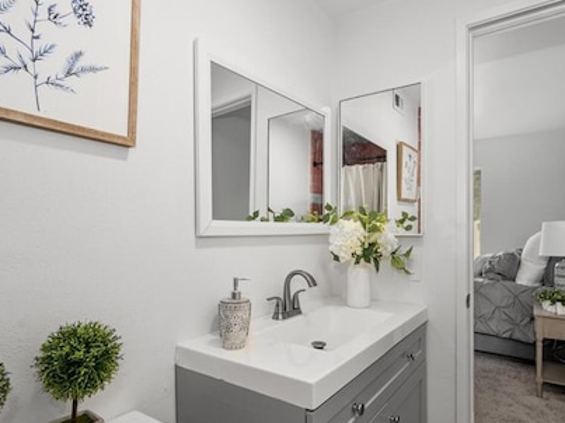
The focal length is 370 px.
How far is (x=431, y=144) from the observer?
5.49 feet

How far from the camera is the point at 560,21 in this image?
205 centimetres

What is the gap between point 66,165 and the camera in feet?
3.16

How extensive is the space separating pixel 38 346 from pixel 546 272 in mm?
4146

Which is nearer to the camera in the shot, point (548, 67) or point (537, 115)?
point (548, 67)

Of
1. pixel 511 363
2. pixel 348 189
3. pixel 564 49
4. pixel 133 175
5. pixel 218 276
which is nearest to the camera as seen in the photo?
pixel 133 175

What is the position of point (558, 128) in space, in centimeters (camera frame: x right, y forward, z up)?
(335, 433, 100)

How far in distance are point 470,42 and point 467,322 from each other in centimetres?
125

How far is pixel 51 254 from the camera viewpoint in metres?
0.92

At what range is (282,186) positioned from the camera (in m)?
1.63

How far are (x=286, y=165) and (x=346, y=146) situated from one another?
0.44 meters

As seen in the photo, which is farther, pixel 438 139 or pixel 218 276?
pixel 438 139

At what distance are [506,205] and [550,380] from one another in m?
2.79

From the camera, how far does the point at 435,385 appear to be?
5.23 feet

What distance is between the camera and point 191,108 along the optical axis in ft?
4.16

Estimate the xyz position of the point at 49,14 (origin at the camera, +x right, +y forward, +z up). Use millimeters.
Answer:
(-545, 949, 461)

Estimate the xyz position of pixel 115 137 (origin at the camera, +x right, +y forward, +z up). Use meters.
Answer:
(-0.45, 1.05, 0.19)

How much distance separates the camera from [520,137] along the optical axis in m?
4.67

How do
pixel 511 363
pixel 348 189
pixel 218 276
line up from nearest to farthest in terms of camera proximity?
pixel 218 276 → pixel 348 189 → pixel 511 363

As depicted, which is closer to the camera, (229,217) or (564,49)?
(229,217)

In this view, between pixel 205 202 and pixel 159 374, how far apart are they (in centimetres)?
56

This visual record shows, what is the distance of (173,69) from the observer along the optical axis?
1229 mm

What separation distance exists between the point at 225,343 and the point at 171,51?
932 mm
